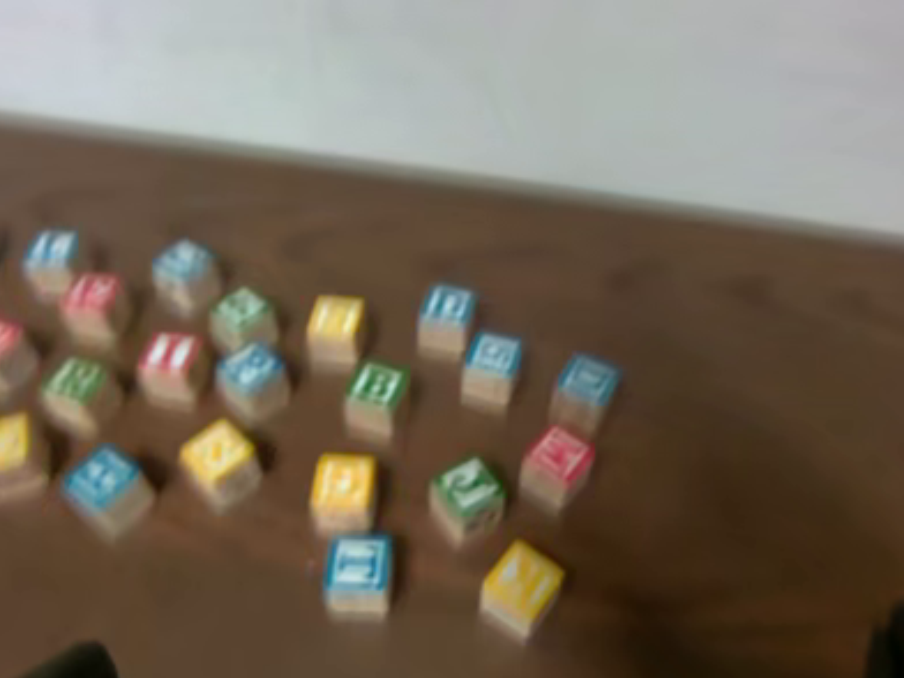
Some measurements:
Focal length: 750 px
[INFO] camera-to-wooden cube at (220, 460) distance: 40.7 cm
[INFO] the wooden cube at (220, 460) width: 3.9 cm
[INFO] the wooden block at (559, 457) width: 3.5 cm
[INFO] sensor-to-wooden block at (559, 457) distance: 41.2 cm
